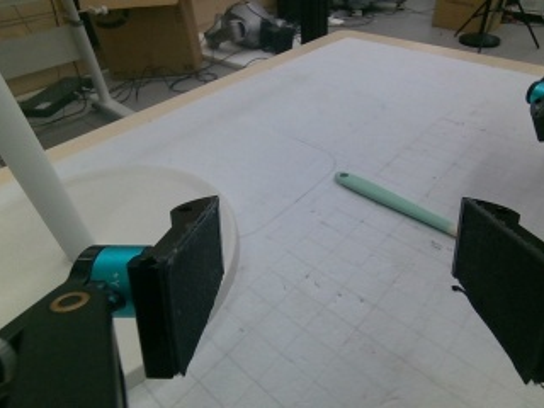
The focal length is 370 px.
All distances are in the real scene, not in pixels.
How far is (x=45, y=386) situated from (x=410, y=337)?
0.196m

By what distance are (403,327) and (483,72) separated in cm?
43.5

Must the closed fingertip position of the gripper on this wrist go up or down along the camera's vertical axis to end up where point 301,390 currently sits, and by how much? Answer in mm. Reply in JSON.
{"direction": "down", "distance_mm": 88}

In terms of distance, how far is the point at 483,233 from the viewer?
8.7 cm

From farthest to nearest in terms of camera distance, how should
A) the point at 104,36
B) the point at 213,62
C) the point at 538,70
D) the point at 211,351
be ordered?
the point at 213,62
the point at 104,36
the point at 538,70
the point at 211,351

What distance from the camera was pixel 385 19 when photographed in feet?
9.776

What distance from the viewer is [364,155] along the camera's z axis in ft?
1.141

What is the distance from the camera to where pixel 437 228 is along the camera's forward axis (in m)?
0.264

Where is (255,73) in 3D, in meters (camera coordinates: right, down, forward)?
(-0.024, -0.203, 0.580)

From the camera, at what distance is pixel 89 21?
206.9cm

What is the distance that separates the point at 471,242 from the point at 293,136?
0.303 meters

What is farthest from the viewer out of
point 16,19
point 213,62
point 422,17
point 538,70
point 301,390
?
point 422,17

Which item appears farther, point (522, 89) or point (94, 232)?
point (522, 89)

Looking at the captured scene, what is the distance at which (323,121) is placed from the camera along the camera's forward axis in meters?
0.405

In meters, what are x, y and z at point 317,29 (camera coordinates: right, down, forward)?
(0.174, -0.664, 1.392)

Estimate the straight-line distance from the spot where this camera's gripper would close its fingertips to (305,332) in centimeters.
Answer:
12.1

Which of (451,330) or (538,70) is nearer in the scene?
(451,330)

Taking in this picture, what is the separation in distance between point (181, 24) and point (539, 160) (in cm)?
215.3

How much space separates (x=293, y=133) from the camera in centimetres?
39.0

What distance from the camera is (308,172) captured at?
0.332 m

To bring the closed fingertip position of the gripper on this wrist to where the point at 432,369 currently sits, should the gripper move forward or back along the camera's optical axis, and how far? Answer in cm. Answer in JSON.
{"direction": "forward", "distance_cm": 7.6}

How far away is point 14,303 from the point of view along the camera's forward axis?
0.771 feet

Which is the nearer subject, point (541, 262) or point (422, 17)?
point (541, 262)

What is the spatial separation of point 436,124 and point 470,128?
3.5 cm

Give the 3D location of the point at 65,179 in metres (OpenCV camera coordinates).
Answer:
(-0.177, -0.021, 0.332)

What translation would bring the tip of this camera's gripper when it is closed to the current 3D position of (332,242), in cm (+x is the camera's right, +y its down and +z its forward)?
(2.5, 2.0, 15.3)

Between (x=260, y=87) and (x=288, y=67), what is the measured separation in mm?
81
